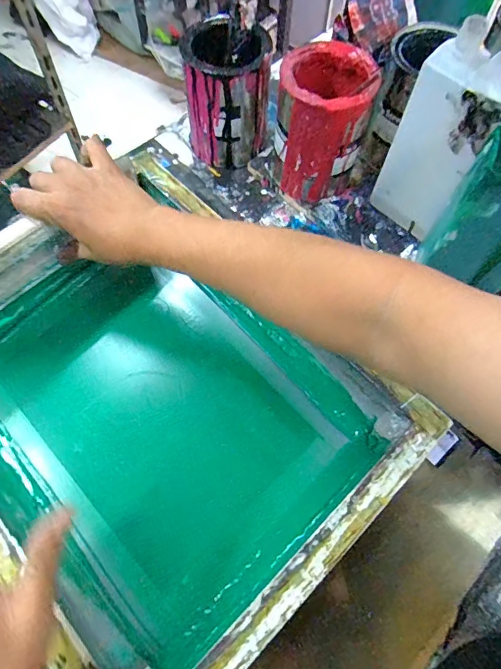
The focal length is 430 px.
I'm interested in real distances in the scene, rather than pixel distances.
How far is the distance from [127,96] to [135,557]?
2.292m

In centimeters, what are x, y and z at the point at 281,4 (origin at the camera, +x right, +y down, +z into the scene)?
(12.0, -127.7, 165.2)

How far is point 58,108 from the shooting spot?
117.3 cm

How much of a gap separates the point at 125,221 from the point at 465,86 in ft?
1.075

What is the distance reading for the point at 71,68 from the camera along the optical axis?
2.063 m

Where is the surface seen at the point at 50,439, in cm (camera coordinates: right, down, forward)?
(-21.3, 11.1, 45.4)

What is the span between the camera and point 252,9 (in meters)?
0.501

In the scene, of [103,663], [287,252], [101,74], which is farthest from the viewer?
[101,74]

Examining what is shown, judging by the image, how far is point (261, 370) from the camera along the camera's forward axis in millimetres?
492

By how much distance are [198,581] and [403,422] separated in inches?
10.11

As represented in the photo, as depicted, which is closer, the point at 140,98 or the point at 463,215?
the point at 463,215

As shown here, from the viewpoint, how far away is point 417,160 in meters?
0.475

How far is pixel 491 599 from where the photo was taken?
0.402 m

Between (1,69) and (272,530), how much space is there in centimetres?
139.7

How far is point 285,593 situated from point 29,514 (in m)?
0.256

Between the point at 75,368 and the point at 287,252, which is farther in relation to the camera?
the point at 75,368

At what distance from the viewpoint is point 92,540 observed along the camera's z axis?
0.413m

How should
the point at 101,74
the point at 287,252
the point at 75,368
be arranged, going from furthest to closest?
1. the point at 101,74
2. the point at 75,368
3. the point at 287,252

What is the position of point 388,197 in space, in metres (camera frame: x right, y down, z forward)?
(0.174, -0.174, 0.540)

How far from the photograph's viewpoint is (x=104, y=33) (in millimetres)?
1990

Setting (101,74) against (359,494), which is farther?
(101,74)

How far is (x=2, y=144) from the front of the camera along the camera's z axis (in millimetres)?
1127

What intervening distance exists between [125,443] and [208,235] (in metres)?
0.249
